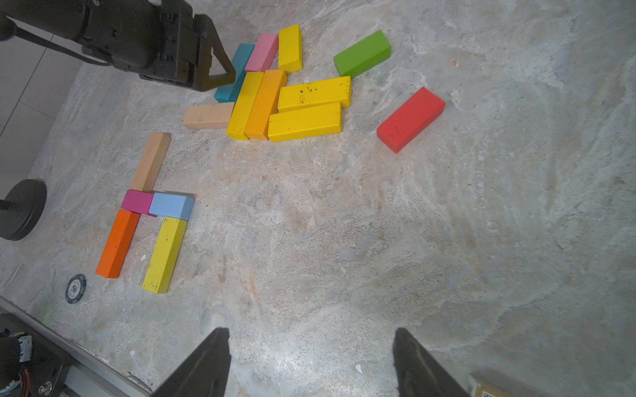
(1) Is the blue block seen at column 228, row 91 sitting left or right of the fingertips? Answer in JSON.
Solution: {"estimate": "left"}
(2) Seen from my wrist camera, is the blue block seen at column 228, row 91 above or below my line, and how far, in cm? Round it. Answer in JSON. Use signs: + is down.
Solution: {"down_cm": -9}
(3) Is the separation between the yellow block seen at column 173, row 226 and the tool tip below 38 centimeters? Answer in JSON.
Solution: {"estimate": true}
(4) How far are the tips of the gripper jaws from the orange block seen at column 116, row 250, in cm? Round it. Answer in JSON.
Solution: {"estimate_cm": 35}
